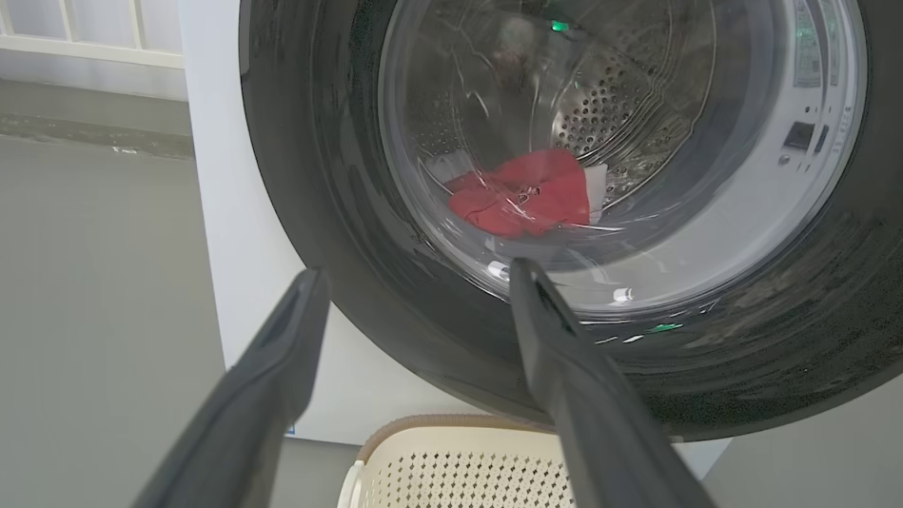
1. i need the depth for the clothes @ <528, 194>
42.5cm.
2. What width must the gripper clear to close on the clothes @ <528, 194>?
6.7cm.
